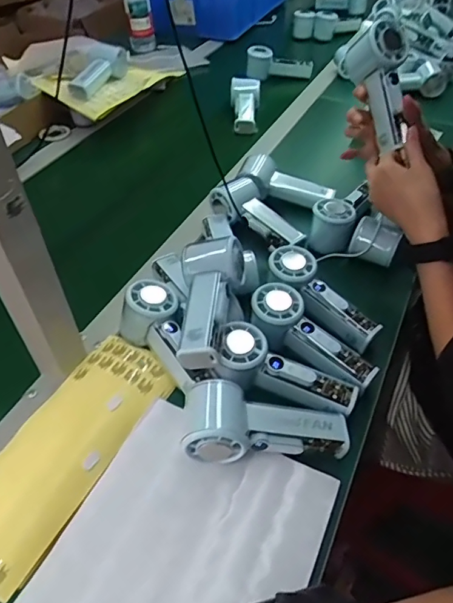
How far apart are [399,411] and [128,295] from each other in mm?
425

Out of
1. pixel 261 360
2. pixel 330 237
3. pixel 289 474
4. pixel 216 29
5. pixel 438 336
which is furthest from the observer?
pixel 216 29

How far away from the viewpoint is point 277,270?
0.54 m

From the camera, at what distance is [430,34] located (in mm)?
1045

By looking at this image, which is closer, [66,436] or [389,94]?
[66,436]

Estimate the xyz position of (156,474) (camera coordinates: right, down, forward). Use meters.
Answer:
(-0.063, 0.156, 0.413)

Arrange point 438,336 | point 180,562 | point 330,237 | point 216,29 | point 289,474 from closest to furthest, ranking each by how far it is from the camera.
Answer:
point 180,562, point 289,474, point 438,336, point 330,237, point 216,29

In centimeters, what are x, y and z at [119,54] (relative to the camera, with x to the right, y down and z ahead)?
(-20.5, -47.3, 87.7)

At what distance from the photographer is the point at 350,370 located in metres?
0.48

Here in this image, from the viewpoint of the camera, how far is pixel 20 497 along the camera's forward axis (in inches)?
15.53

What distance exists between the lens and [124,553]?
0.37 m

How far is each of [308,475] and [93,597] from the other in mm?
200

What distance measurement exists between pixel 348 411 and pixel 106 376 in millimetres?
246

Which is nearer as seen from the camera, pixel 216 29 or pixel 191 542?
pixel 191 542

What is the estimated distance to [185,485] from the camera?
40.8cm

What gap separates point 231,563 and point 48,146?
30.42 inches

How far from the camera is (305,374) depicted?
0.46 metres

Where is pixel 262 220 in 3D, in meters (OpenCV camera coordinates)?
(0.051, -0.114, 0.639)

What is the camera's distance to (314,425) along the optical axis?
431 millimetres

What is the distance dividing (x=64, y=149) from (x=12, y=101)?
0.377 ft

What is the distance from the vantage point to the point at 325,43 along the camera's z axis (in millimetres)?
1157

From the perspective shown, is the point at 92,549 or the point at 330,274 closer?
the point at 92,549

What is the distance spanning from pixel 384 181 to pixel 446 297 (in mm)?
145
